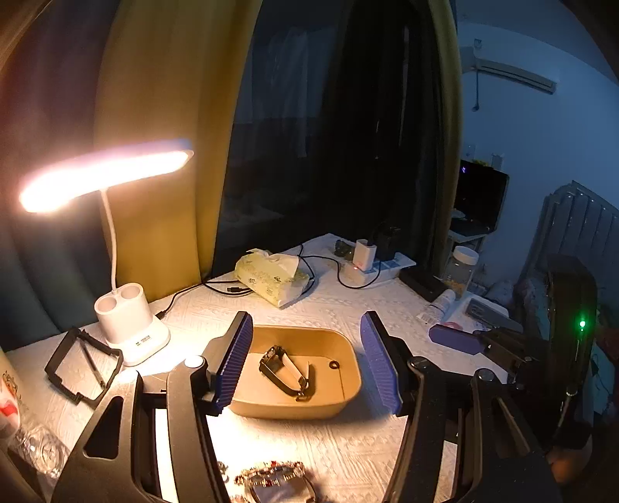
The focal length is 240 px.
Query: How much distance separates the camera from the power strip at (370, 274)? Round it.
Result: Approximately 51 cm
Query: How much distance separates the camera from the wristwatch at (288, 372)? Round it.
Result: Approximately 29 cm
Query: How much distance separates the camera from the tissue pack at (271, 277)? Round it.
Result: Approximately 41 cm
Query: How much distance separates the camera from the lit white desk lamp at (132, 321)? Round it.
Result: Approximately 27 cm
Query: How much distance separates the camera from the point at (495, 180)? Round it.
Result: Approximately 124 cm
